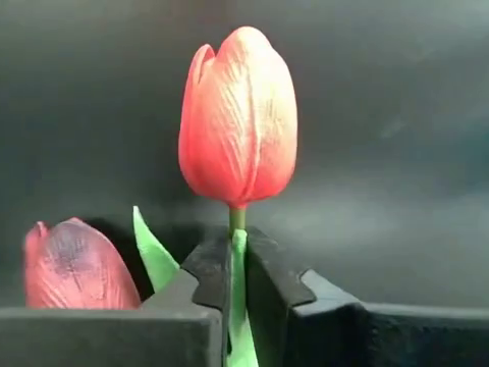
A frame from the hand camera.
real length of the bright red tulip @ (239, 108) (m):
0.050
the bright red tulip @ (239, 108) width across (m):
0.032
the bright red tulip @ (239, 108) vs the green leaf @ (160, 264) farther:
green leaf
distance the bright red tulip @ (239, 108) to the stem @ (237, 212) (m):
0.031
